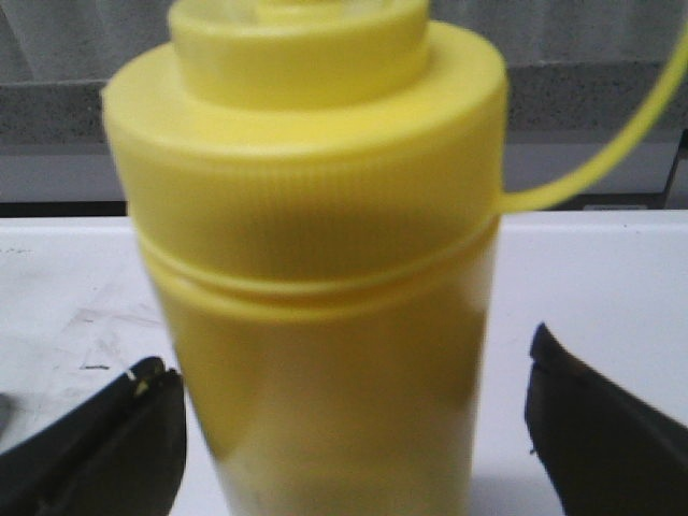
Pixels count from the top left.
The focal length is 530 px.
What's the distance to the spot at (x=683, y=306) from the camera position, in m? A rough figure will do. ~0.27 meters
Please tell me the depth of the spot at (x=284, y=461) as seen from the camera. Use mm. ~95 millimeters
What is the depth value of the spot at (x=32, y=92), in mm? ~322 millimeters
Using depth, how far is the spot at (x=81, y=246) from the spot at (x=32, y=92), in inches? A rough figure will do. ~4 inches
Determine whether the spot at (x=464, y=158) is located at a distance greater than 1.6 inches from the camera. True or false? true
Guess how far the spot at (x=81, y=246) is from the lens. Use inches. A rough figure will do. ~14 inches
